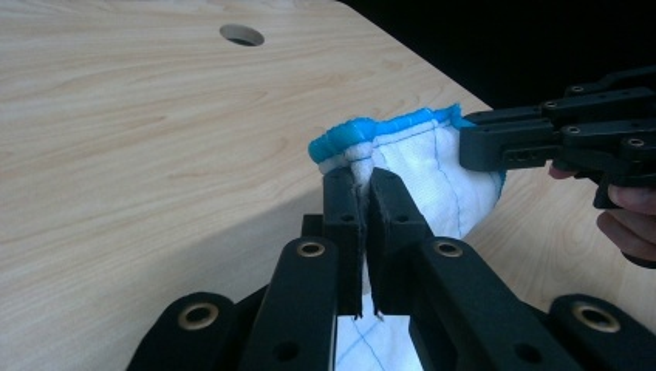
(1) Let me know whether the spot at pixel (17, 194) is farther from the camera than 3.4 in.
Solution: Yes.
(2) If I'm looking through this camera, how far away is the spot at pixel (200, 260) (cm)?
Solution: 19.0
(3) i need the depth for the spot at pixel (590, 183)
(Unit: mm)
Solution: 399
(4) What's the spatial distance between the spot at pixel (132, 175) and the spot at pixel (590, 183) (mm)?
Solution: 477
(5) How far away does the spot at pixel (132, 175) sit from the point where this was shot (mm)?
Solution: 212
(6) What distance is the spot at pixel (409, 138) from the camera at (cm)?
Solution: 14.2
